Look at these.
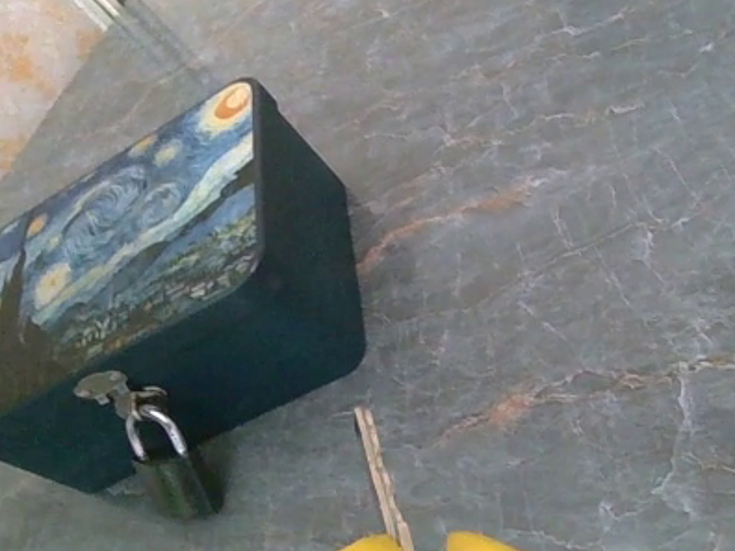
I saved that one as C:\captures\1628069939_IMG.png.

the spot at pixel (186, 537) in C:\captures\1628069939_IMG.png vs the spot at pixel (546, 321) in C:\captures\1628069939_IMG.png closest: The spot at pixel (546, 321) in C:\captures\1628069939_IMG.png.
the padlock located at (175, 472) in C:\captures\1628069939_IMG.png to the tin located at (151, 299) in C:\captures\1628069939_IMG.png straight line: 74 millimeters.
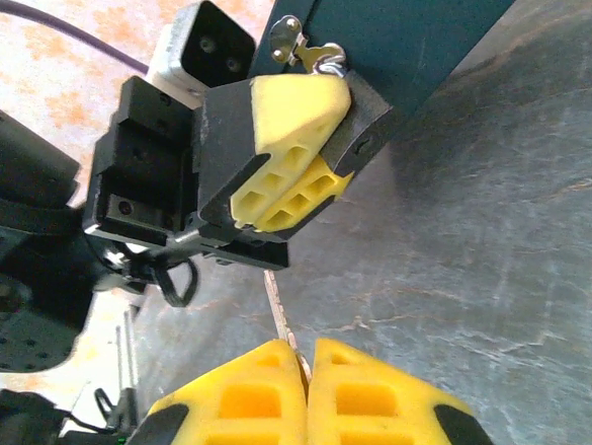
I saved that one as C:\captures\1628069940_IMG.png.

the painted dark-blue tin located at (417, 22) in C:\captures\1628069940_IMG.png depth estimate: 139 millimeters.
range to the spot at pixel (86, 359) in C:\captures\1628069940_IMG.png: 690 millimeters.
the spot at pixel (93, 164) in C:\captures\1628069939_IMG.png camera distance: 568 millimeters.
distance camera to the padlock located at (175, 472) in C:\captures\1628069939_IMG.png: 301 millimeters.
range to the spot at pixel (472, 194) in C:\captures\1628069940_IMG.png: 206 millimeters.
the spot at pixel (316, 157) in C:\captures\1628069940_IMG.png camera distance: 152 millimeters.
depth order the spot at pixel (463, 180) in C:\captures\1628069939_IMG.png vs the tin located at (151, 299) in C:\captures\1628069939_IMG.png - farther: The spot at pixel (463, 180) in C:\captures\1628069939_IMG.png.
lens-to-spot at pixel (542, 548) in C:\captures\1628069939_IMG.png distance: 224 millimeters.
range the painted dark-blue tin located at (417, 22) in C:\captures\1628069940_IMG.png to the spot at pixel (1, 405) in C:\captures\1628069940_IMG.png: 439 millimeters.
